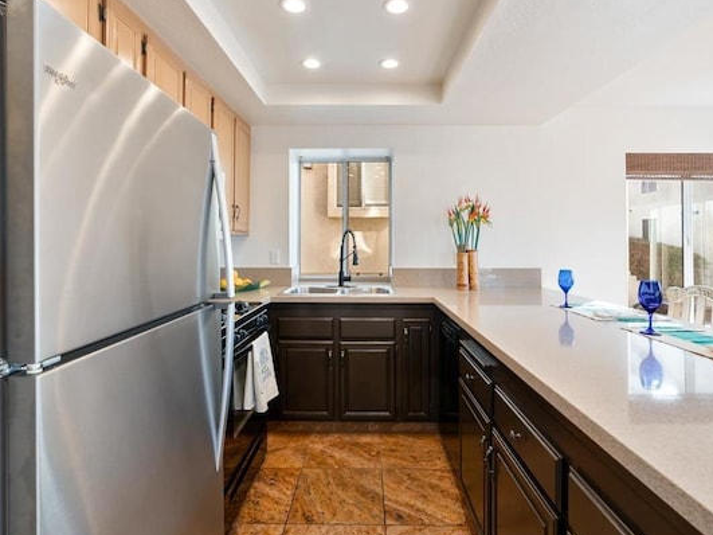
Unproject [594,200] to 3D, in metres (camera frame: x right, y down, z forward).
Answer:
(1.91, -0.54, 3.27)

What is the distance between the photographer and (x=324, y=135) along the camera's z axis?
10.7ft

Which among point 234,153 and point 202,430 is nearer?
point 202,430

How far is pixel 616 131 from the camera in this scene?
10.7ft

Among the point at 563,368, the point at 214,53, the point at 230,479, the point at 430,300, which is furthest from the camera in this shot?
the point at 430,300

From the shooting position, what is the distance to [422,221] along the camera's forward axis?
327cm

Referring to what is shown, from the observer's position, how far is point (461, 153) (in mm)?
3254

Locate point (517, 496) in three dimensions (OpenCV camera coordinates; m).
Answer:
(0.45, 0.64, 1.15)

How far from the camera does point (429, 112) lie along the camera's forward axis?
2.92 metres

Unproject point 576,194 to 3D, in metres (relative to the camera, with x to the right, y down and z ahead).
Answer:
(1.77, -0.59, 3.27)

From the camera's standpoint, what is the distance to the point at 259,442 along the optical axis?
2240 millimetres

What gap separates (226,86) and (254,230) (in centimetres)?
118

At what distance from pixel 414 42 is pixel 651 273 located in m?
2.84

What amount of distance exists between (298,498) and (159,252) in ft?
5.15

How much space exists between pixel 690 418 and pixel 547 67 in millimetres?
2062

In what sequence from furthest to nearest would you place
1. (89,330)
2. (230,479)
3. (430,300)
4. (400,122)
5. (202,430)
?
(400,122) > (430,300) > (230,479) > (202,430) > (89,330)

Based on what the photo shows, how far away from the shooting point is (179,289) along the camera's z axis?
44.7 inches

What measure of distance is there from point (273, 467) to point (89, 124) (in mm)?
2095

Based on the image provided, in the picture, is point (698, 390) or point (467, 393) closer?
point (698, 390)

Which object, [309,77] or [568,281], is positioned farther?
[309,77]

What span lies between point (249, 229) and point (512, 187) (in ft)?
7.06

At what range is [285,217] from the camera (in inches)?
130

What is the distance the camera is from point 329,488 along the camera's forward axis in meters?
2.11
